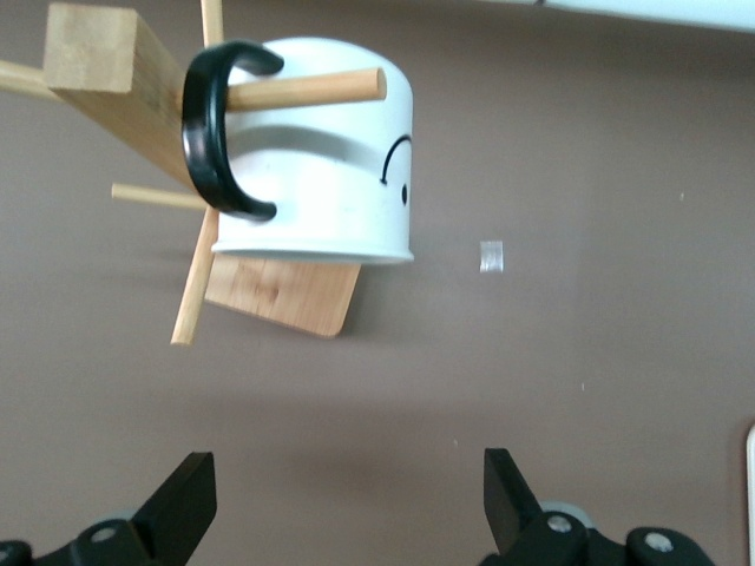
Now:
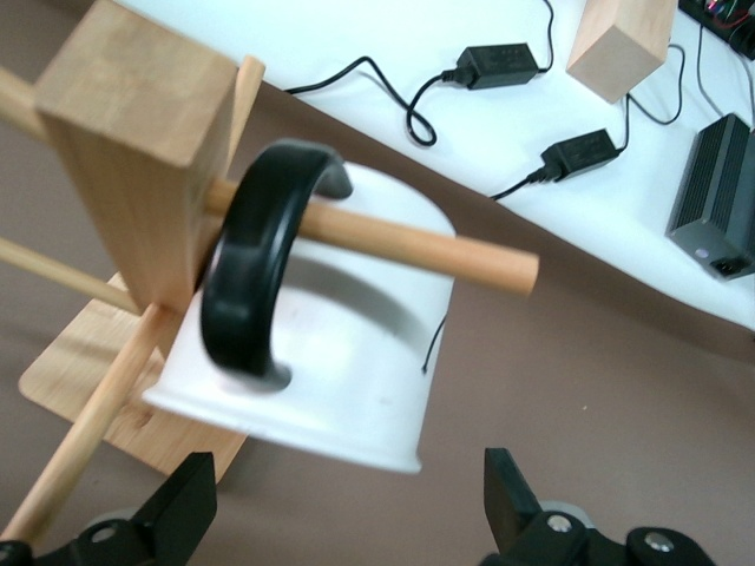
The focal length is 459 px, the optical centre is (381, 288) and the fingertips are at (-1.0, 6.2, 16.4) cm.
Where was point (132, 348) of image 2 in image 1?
[206, 227]
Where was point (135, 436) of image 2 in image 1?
[272, 307]
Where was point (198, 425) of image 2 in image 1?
[316, 285]
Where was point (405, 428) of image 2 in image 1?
[380, 225]
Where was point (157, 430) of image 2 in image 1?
[286, 299]
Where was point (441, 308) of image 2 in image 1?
[391, 131]
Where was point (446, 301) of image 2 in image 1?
[396, 124]
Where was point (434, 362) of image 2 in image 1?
[404, 176]
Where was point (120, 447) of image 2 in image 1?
[265, 317]
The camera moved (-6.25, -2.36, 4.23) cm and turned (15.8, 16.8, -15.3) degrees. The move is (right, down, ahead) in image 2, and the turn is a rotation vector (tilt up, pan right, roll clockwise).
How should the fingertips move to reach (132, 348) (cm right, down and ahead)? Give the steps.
In image 1: (206, 227)
Lens distortion: small
Without the rotation = (206, 227) rotated by (-15.8, -16.8, 15.3) degrees = (42, 283)
Shift in x = 42 - 132 = -90 px
Pixels from centre = 42 - 381 = -339 px
Depth = (focal length * move right - pixels from centre * move ahead) / shift = (459 * (-6.25) - (-339) * 4.23) / (-90) = (-2868.75 - (-1433.97)) / (-90) = -1434.78 / (-90) = 15.9 cm
Right of the camera = (x - centre x) * depth / focal length = (132 - 381) * 15.9 / 459 = -8.6 cm
Down from the camera = (y - centre y) * depth / focal length = (348 - 288) * 15.9 / 459 = 2.1 cm
Offset = (right, down, depth) - fingertips = (-8.6, 2.1, 15.9) - (-1.0, 6.2, 16.4) = (-7.6, -4.1, -0.5) cm
Is that point where the fingertips would close? no
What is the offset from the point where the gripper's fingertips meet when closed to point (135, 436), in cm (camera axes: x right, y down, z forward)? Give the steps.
In image 1: (272, 307)
Lens distortion: small
Without the rotation = (272, 307) rotated by (-15.8, -16.8, 15.3) degrees = (86, 393)
Shift in x = 86 - 135 = -49 px
Pixels from centre = 86 - 381 = -295 px
Depth = (focal length * move right - pixels from centre * move ahead) / shift = (459 * (-6.25) - (-295) * 4.23) / (-49) = (-2868.75 - (-1247.85)) / (-49) = -1620.9 / (-49) = 33.1 cm
Right of the camera ≈ -18.0 cm
Down from the camera ≈ 10.9 cm
Offset = (right, down, depth) - fingertips = (-18.0, 10.9, 33.1) - (-1.0, 6.2, 16.4) = (-17.0, 4.7, 16.7) cm
Is that point where the fingertips would close? no
